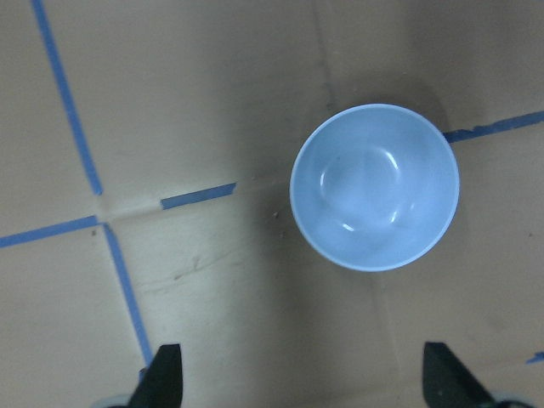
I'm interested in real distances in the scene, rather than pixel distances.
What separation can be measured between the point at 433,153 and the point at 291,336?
0.224 m

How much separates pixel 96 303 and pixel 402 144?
333 mm

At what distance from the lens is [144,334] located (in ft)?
1.311

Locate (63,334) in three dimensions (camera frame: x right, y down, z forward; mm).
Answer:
(-217, 134, 400)

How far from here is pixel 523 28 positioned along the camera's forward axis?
0.351 m

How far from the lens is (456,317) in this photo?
1.302ft

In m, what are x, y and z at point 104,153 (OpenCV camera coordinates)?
(-0.161, -0.047, 0.370)

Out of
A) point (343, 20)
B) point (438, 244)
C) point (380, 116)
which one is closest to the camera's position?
point (380, 116)

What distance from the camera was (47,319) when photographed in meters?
0.397

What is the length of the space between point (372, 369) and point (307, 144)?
9.75 inches

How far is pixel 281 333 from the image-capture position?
40.0 centimetres

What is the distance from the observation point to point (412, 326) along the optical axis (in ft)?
1.308

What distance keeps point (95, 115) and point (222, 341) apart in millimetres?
252

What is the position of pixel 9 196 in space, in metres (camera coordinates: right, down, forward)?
(-0.256, -0.006, 0.377)

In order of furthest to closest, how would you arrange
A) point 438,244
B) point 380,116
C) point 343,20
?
point 438,244, point 343,20, point 380,116

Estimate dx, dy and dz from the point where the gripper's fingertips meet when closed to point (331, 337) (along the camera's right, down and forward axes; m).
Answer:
(0.045, 0.079, 0.240)

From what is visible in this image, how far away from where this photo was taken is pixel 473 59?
1.166ft

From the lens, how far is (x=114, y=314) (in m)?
0.397

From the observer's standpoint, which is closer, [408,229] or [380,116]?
[380,116]

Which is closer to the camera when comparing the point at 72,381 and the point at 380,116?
the point at 380,116

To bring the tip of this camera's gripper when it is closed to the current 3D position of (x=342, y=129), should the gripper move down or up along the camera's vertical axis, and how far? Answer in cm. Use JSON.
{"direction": "up", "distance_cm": 12.1}

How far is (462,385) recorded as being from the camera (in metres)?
0.115

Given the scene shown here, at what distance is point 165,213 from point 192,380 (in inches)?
6.99

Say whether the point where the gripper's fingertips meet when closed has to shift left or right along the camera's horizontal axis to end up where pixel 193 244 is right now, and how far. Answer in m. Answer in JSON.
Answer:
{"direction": "left", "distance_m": 0.092}

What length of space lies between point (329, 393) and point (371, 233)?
0.182 m

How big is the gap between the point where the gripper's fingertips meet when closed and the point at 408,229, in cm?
22.1
